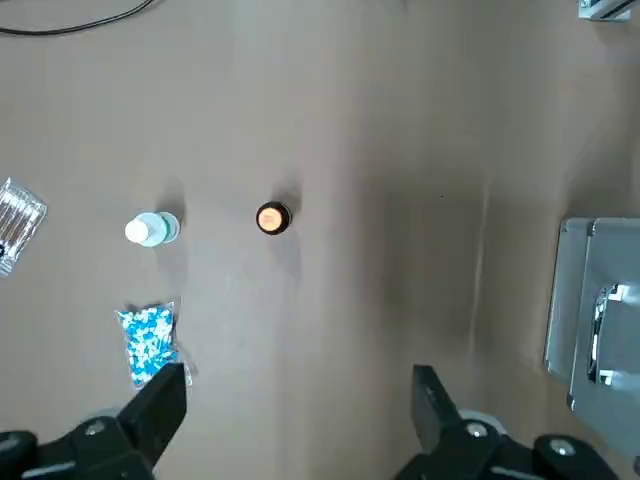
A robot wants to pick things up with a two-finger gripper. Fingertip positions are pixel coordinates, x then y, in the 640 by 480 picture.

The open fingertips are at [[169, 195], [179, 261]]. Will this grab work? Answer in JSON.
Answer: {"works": false, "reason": "misses"}

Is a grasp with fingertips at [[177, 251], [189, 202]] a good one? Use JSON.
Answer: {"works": false, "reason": "misses"}

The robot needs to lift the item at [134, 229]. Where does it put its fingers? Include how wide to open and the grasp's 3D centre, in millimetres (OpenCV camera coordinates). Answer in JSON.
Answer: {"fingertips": [[144, 196], [151, 263]], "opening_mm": 88, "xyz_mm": [-231, -20, 513]}

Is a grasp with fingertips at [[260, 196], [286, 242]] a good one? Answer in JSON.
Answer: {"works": true}

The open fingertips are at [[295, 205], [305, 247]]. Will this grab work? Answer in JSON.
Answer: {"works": false, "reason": "misses"}

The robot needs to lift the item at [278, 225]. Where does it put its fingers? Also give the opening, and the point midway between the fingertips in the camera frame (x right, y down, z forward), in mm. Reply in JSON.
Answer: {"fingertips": [[268, 199], [279, 241]], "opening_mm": 59, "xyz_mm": [-64, -33, 522]}

